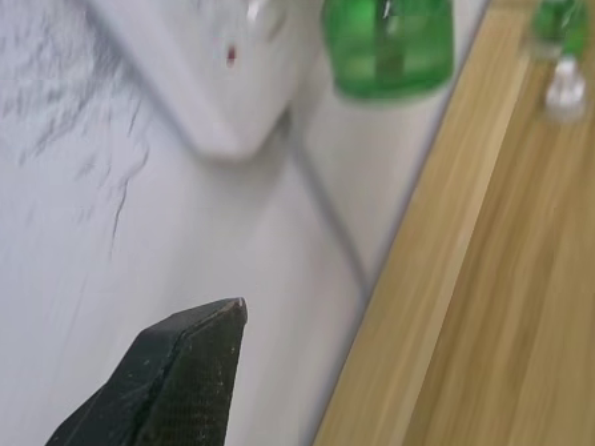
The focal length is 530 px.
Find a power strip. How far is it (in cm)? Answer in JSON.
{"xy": [216, 31], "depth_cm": 17.4}
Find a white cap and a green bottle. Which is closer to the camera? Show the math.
White cap: pixel (565, 97), depth ≈ 36.9 cm
Green bottle: pixel (388, 32), depth ≈ 15.7 cm
Depths: 15.7 < 36.9
Closer: green bottle
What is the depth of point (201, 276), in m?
0.221
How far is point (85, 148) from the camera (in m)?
0.167
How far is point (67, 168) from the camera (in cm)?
16.2
